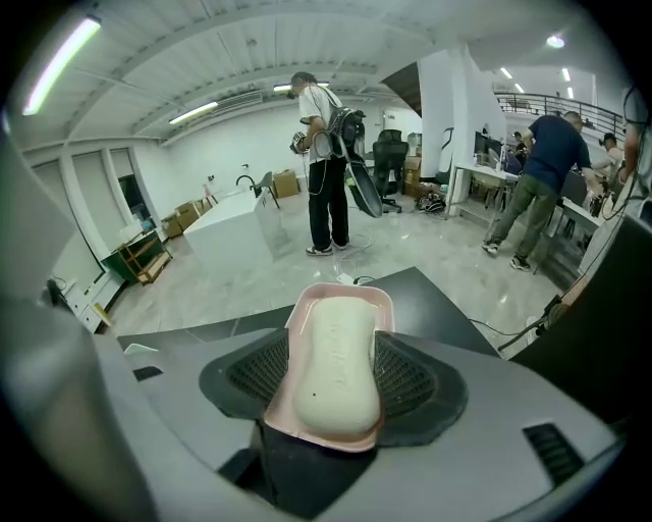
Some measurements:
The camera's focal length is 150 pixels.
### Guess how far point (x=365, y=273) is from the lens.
That's 49.0 in.

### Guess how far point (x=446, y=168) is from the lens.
That's 80.9 in.

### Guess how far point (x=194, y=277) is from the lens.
That's 59.0 in.

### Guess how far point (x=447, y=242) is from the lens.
That's 56.6 in.

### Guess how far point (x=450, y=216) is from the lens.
That's 75.5 in.

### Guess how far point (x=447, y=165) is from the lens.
That's 79.3 in.

